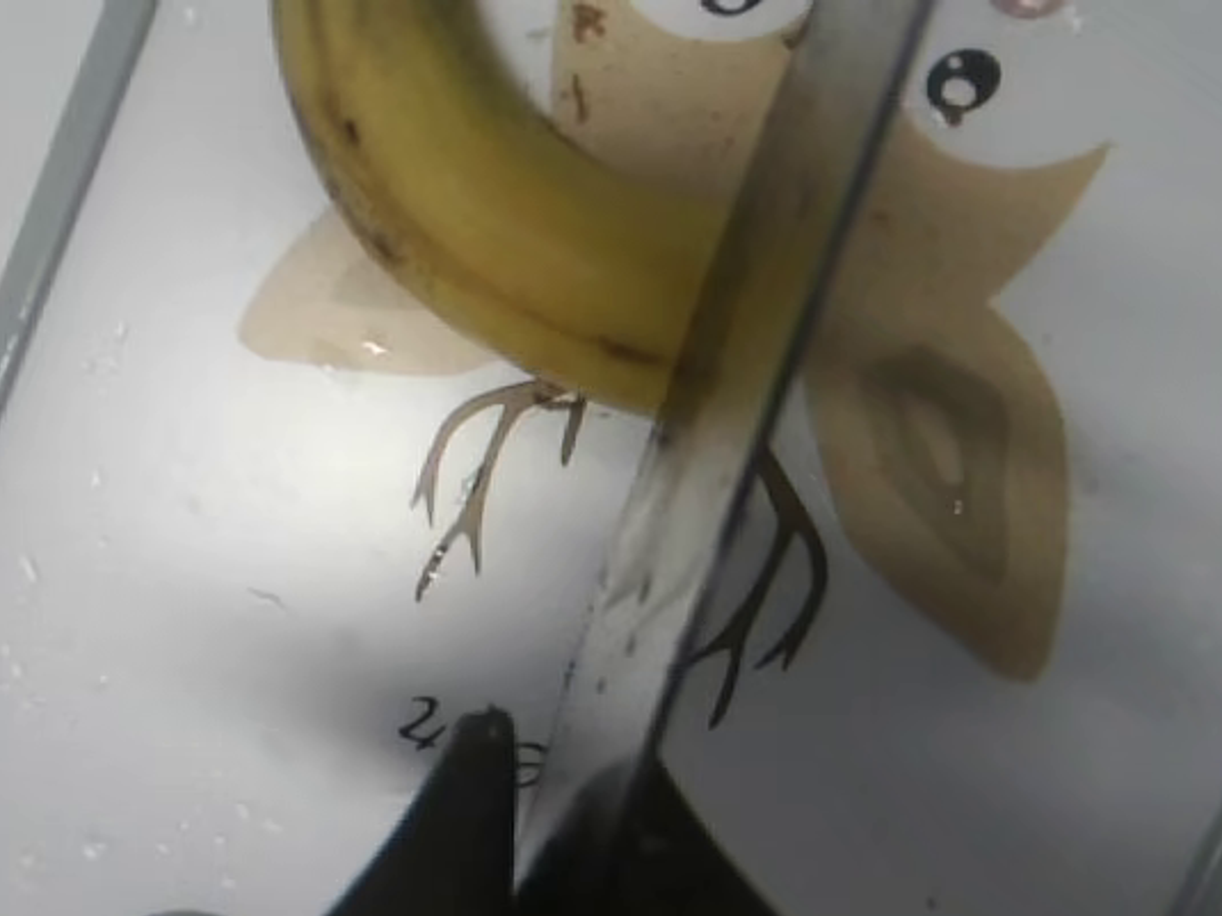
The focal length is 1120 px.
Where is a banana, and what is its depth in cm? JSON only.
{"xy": [569, 263], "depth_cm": 15.1}
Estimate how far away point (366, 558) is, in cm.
18.7
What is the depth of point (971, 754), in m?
0.186
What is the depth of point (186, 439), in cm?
18.7
